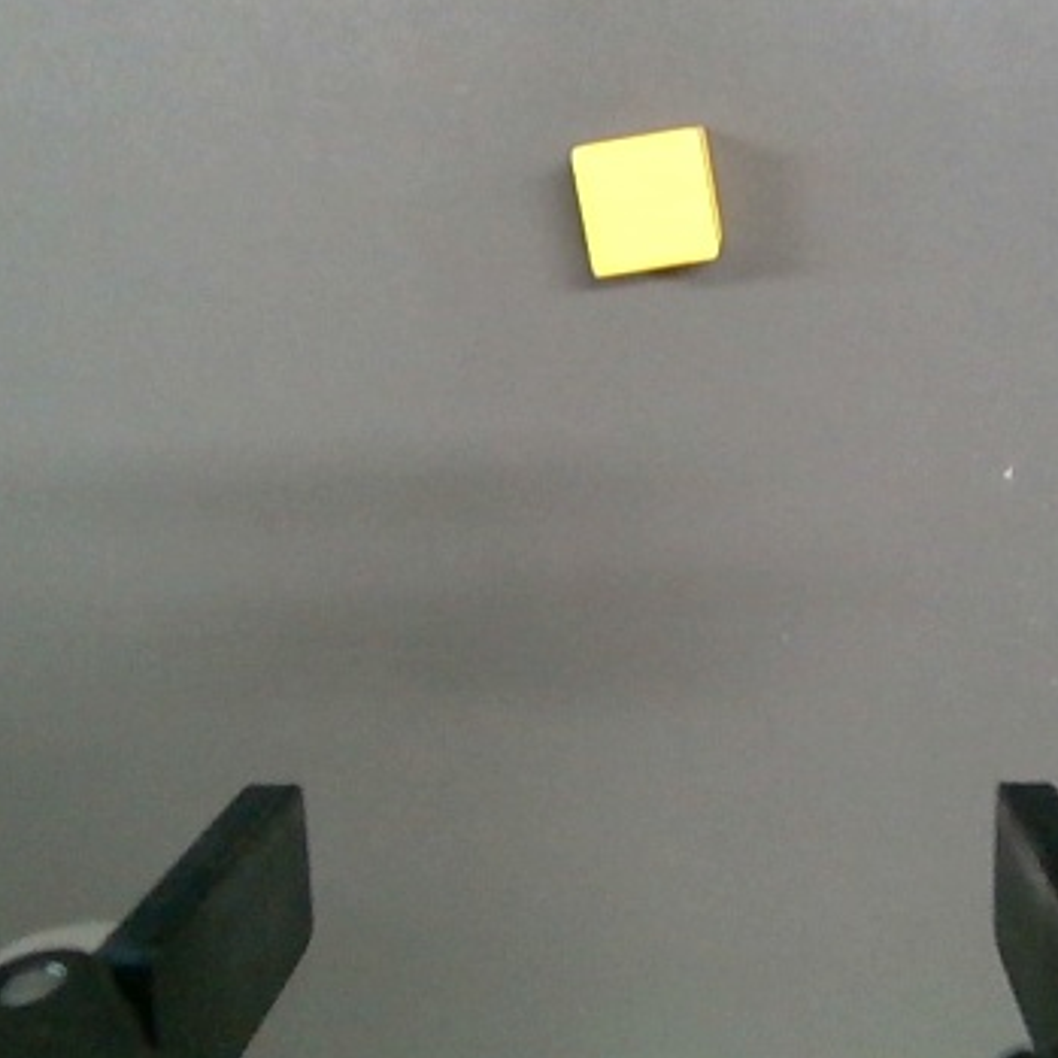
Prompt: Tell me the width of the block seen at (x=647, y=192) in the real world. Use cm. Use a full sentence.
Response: A gripper closing on the block seen at (x=647, y=192) needs an opening of about 5.1 cm.

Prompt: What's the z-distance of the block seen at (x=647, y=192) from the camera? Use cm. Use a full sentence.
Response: The block seen at (x=647, y=192) is at a depth of 44.8 cm.

